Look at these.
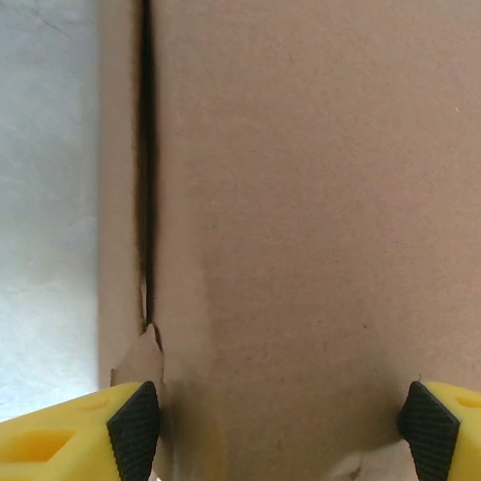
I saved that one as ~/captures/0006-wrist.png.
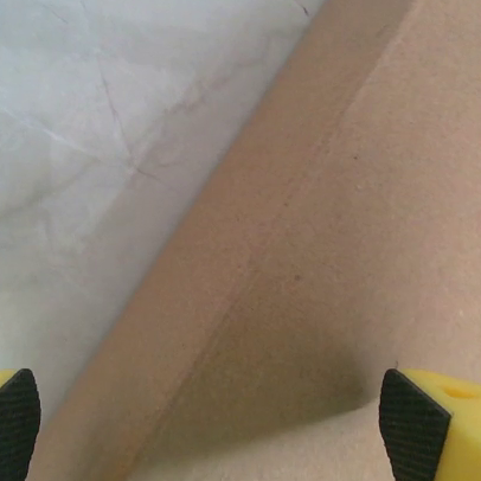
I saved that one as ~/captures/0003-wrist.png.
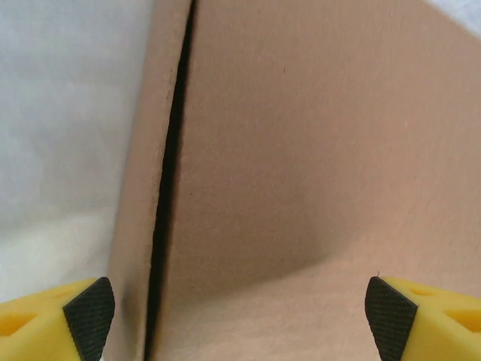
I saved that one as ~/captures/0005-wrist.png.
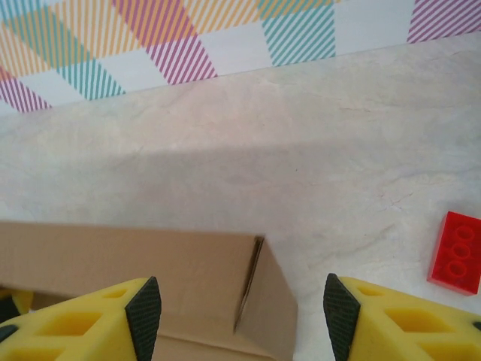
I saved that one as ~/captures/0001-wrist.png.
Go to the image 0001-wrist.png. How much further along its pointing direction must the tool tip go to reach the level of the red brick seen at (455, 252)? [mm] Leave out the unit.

130

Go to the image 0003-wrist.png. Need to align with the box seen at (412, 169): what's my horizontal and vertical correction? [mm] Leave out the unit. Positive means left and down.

(-44, -38)

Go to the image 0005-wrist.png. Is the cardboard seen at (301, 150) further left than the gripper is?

no

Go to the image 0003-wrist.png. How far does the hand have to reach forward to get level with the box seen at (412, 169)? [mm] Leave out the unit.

25

